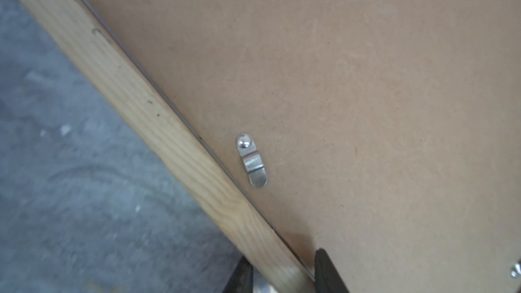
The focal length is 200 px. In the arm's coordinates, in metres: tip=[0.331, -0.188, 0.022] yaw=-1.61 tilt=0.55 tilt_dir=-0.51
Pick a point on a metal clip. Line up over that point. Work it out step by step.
Metal clip: at (251, 161)
Going straight down, the gripper lands at: (281, 264)
Offset right in the image ≈ -0.013 m
Offset up in the image ≈ 0.045 m
Image right, in the arm's axes = (cos(yaw), sin(yaw)) = (cos(-1.61), sin(-1.61)) = (-0.039, -0.999)
Image up, in the arm's axes = (-sin(yaw), cos(yaw)) = (0.999, -0.039)
Move = offset right × image right + offset up × image up = -0.013 × (-0.039, -0.999) + 0.045 × (0.999, -0.039) = (0.045, 0.011) m
New position = tip + move = (0.331, -0.188) + (0.045, 0.011) = (0.376, -0.177) m
Length of the move = √(0.045² + 0.011²) = 0.046 m
Lined up before moving (within 0.02 m)? 0.046 ≥ 0.02, so no
